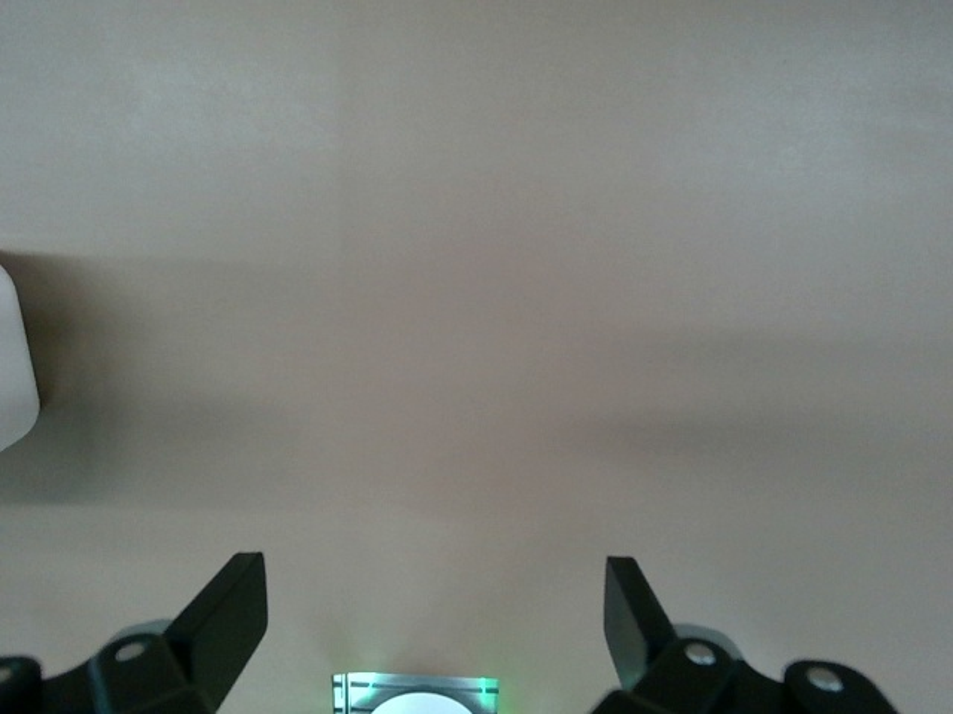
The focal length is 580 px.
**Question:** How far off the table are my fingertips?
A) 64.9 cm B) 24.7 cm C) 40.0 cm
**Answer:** C

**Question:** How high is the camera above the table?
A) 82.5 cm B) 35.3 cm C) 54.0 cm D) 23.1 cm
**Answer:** C

